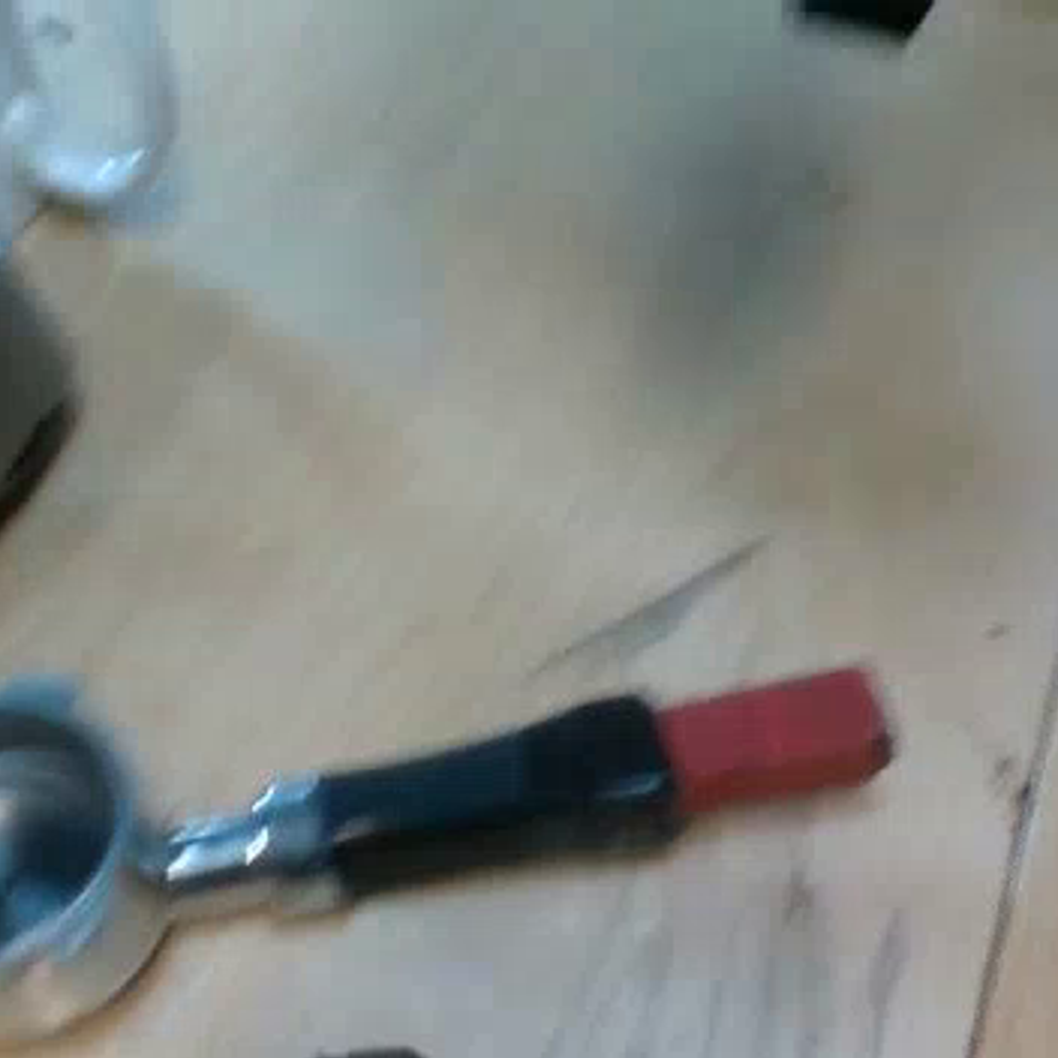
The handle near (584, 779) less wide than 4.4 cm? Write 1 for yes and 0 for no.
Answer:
1
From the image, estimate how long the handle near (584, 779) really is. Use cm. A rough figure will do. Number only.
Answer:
7
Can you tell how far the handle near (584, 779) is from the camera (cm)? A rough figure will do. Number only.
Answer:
37
